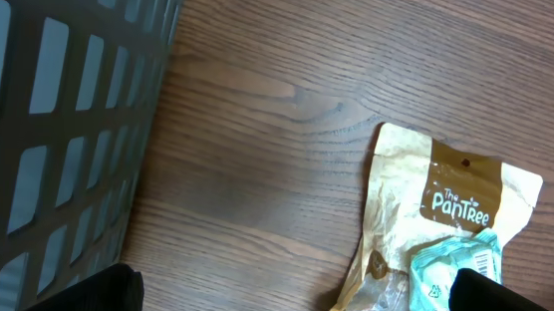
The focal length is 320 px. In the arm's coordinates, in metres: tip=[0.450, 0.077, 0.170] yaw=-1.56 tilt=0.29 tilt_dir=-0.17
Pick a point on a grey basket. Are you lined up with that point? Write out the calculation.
Grey basket: at (52, 119)
Spot straight below the gripper: (278, 174)
Gap right in the image ≈ -0.080 m
Gap up in the image ≈ 0.047 m
Image right, in the arm's axes = (cos(yaw), sin(yaw)) = (cos(-1.56), sin(-1.56)) = (0.011, -1.000)
Image up, in the arm's axes = (-sin(yaw), cos(yaw)) = (1.000, 0.011)
Move = gap right × image right + gap up × image up = -0.080 × (0.011, -1.000) + 0.047 × (1.000, 0.011) = (0.046, 0.081) m
Goal = tip + move = (0.450, 0.077) + (0.046, 0.081) = (0.496, 0.158) m
Length of the move = √(0.046² + 0.081²) = 0.093 m
Lined up (within 0.02 m)? 0.093 ≥ 0.02, so no
